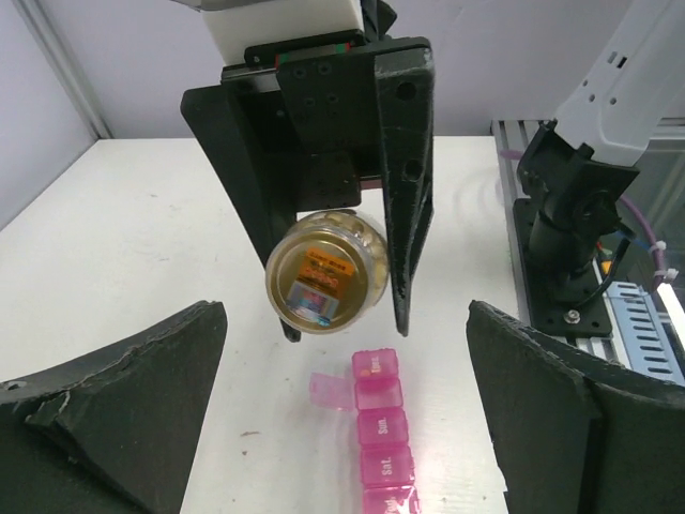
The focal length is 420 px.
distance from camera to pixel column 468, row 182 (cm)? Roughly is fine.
56 cm
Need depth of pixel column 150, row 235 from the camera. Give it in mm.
557 mm
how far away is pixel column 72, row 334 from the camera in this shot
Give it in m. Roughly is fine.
0.45 m
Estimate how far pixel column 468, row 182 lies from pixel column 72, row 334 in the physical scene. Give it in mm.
511 mm
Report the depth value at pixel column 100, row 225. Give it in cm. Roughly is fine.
58 cm
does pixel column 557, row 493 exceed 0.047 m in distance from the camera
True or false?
True
